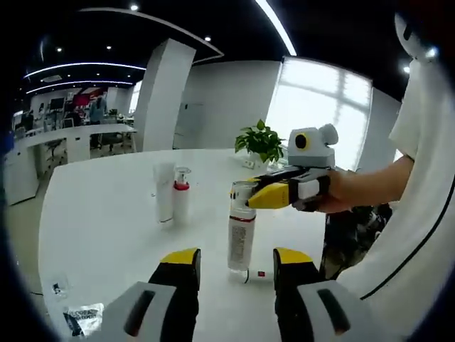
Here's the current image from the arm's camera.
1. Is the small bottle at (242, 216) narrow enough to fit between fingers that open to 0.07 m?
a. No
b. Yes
b. Yes
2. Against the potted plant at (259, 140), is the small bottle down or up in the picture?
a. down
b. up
a. down
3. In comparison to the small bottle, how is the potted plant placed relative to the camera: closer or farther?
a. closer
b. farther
b. farther
